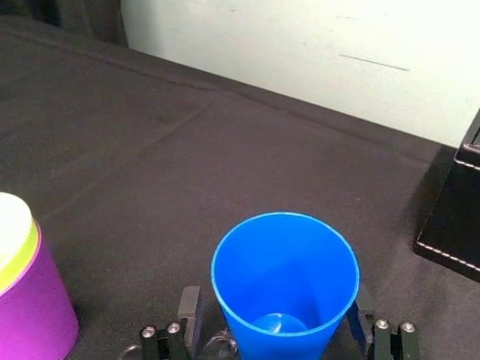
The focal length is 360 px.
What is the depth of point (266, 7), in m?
0.676
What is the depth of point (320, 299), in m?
0.193
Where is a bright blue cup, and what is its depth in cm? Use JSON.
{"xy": [285, 270], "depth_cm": 20.1}
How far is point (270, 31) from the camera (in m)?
0.699
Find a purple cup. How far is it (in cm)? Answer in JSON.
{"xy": [24, 332], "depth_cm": 16.7}
